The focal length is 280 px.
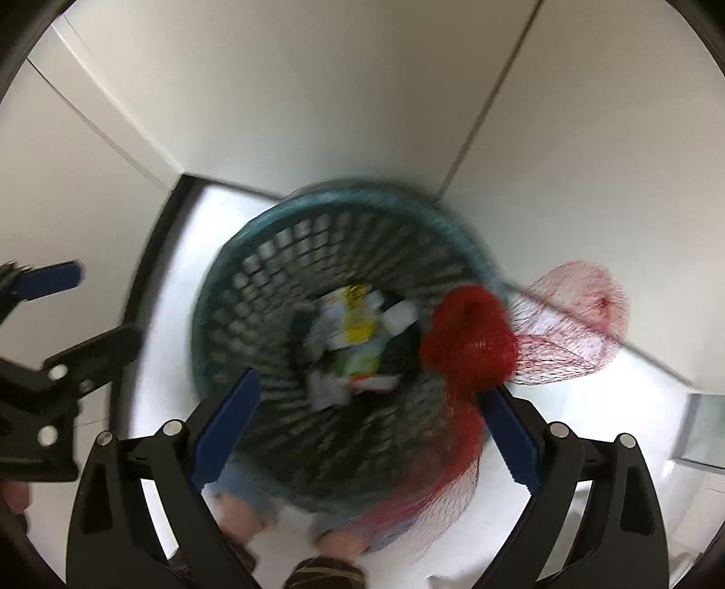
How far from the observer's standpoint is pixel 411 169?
0.213 meters

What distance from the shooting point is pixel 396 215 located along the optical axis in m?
0.226

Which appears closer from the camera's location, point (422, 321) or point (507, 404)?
point (507, 404)

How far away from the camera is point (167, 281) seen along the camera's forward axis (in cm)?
46.8

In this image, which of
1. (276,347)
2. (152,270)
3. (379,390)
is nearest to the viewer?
(276,347)

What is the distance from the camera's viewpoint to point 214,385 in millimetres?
214

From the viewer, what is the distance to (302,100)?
16.6 centimetres

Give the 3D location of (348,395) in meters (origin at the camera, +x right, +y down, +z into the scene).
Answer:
(-0.031, 0.150, 0.400)

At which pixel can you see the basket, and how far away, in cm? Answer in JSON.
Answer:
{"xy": [272, 290], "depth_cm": 30.9}

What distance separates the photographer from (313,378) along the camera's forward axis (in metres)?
0.411

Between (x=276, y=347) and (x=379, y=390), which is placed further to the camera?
(x=379, y=390)

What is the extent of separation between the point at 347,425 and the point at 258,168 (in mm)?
351

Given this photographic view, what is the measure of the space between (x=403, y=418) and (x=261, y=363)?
0.187 metres

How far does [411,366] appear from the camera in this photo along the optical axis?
1.366ft

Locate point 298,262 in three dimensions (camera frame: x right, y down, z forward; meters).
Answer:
(-0.078, -0.037, 0.301)

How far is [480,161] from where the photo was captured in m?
0.169

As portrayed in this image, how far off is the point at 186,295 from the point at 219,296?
33.1 centimetres

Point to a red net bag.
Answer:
[471, 340]

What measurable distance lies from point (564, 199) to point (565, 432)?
0.168m
